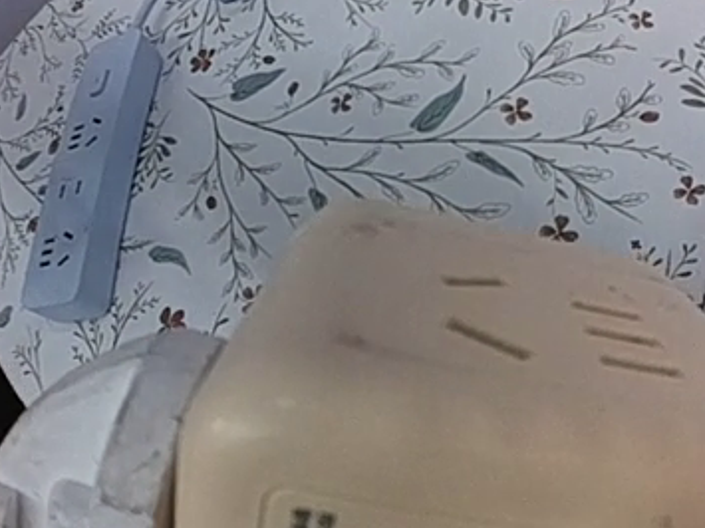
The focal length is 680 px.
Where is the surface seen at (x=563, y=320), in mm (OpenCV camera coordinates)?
(19, 5, 60)

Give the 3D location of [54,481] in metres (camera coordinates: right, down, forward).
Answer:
(-0.032, 0.023, 0.066)

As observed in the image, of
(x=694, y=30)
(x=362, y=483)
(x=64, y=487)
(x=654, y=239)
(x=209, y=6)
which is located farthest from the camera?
(x=209, y=6)

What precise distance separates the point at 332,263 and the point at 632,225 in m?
0.207

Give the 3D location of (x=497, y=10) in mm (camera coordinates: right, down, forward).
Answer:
(69, -124, 310)

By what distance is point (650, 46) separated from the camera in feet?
0.884

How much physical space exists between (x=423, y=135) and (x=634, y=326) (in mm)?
242

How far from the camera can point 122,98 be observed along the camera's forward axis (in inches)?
13.89

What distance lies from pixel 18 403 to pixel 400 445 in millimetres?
70

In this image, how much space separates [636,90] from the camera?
0.263 m

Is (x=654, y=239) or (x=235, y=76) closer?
(x=654, y=239)

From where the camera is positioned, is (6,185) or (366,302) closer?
(366,302)

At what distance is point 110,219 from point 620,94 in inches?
9.96

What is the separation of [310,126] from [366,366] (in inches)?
11.32

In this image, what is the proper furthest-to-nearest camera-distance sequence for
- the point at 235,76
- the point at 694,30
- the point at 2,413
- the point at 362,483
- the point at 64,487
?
1. the point at 235,76
2. the point at 694,30
3. the point at 2,413
4. the point at 64,487
5. the point at 362,483

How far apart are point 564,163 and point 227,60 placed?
0.206 metres

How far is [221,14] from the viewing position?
39.3 cm

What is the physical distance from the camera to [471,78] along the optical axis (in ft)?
0.981

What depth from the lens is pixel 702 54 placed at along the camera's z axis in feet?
0.845

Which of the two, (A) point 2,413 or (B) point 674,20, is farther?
(B) point 674,20

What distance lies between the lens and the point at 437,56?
31.2 centimetres

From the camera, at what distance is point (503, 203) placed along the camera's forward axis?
268 mm

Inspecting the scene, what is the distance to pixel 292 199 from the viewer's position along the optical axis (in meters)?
0.311
